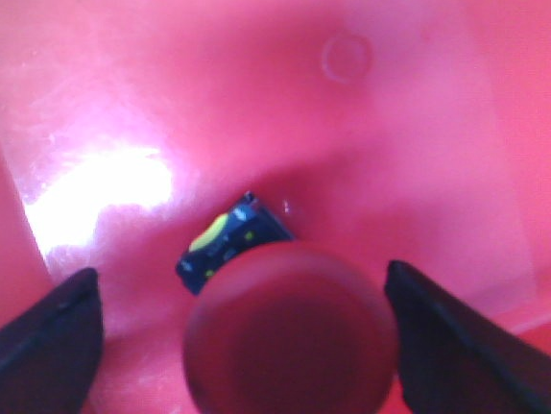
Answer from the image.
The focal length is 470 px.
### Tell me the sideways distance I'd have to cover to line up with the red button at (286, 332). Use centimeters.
right: 0.5

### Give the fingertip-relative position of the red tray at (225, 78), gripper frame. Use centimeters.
left: 0.9, then up: 4.5, then forward: 6.1

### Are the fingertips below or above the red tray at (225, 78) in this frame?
below

